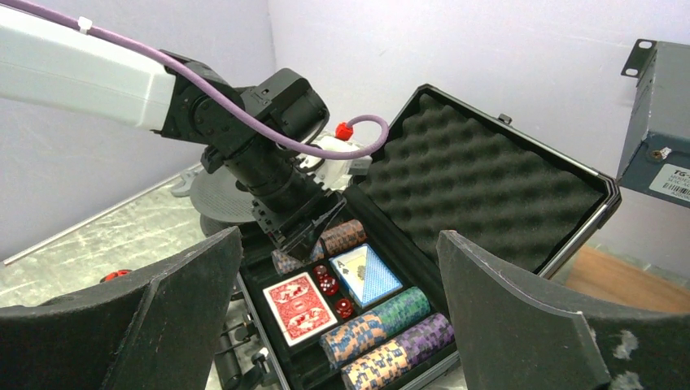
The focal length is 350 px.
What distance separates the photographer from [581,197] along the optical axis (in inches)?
15.40

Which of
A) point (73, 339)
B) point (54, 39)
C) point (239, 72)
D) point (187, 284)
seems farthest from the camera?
point (239, 72)

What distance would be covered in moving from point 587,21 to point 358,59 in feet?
1.28

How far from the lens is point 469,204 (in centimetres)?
47.5

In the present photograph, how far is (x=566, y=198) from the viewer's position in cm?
40.0

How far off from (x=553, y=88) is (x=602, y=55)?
6.9cm

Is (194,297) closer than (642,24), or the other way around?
(194,297)

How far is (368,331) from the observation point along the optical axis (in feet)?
1.33

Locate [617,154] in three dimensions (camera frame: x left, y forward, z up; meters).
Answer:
(-0.380, 0.500, 0.055)

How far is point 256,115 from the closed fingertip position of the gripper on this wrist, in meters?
0.21

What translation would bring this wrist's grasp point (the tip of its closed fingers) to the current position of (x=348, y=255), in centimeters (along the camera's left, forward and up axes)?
(-0.2, 36.7, -7.2)

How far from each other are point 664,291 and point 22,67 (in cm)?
72.9

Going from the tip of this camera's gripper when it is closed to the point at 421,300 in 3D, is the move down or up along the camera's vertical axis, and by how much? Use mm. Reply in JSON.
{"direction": "down", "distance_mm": 115}

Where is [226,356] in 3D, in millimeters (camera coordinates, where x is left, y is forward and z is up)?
(145, 406, -189)

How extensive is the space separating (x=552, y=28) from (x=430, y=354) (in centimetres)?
45.3

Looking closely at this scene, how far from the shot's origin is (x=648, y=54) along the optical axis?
1.348ft

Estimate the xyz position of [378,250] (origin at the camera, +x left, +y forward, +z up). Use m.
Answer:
(-0.040, 0.523, -0.085)

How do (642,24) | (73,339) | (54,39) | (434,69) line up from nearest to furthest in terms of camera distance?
(73,339) < (54,39) < (642,24) < (434,69)

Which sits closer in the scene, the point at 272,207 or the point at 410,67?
the point at 272,207

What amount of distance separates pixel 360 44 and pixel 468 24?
0.715 feet

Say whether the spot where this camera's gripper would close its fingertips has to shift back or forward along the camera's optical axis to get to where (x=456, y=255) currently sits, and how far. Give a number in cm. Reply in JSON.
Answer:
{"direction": "back", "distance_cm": 2.8}

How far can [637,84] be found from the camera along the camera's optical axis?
42.3 centimetres

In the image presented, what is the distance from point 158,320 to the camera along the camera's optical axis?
8.8 cm

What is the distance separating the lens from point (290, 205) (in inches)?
15.77

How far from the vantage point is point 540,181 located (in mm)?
423

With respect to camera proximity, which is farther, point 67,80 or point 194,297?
point 67,80

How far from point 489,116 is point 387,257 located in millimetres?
241
